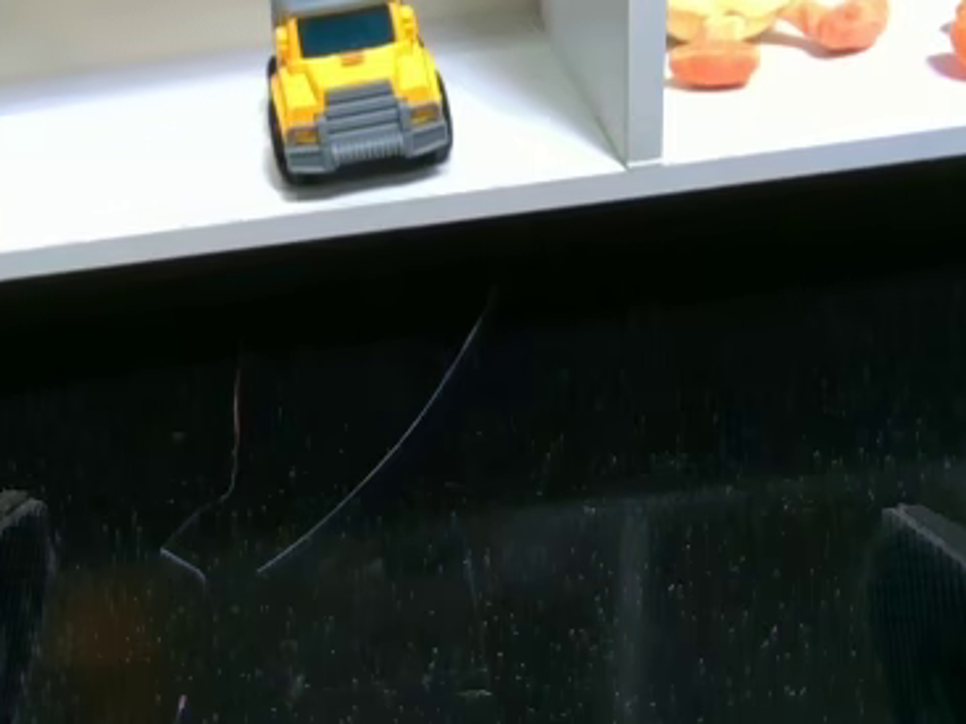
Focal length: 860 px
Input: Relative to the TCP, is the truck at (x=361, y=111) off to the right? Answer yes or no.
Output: no
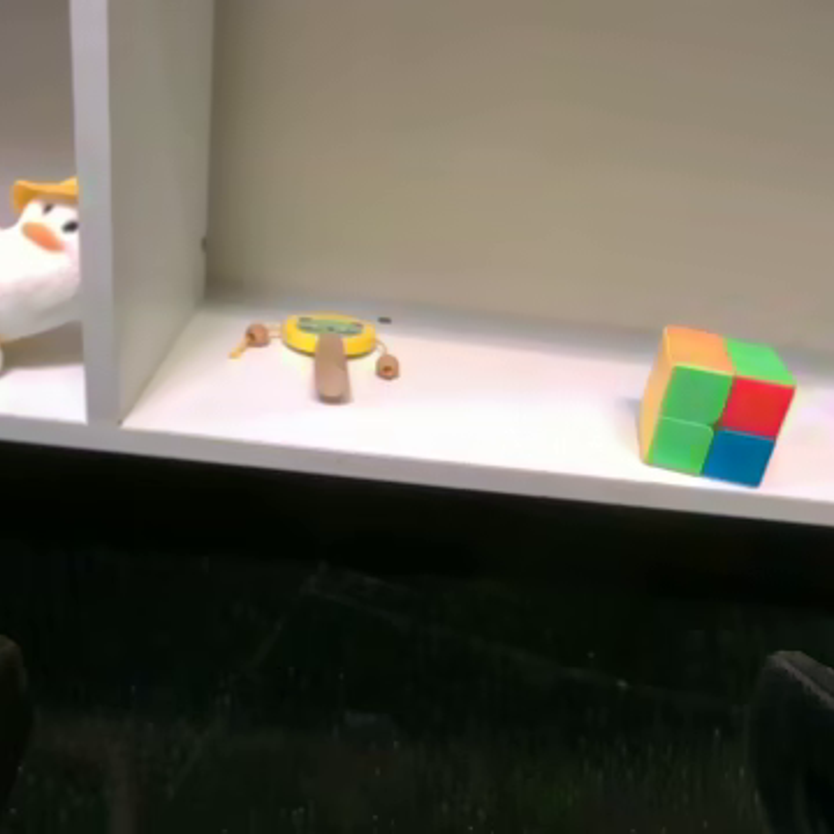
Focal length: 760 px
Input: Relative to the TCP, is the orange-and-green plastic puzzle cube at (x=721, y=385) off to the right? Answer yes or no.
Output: yes
